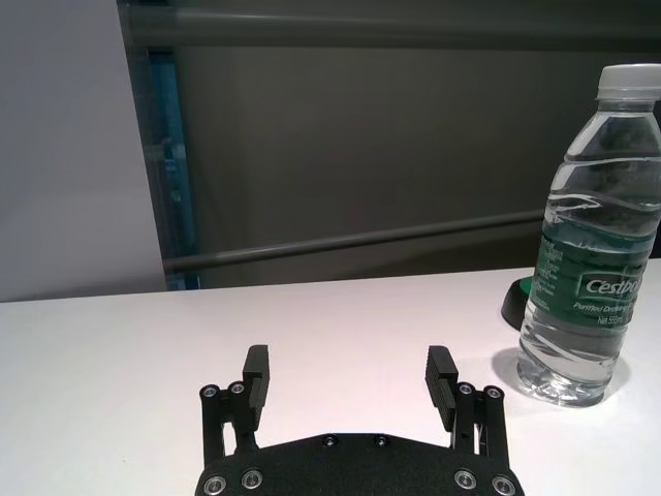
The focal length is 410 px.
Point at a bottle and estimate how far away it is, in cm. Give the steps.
Pixel: (593, 248)
Edges: (554, 403), (640, 64)
Span in the image = sqrt((640 - 554)^2 + (403 - 64)^2) = 350 px
True span: about 22.8 cm
Depth = focal length * true span / span in the image = 410 * 22.8 / 350 = 26.7 cm
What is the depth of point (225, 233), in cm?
88.5
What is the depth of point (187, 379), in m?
0.325
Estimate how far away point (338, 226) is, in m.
0.956
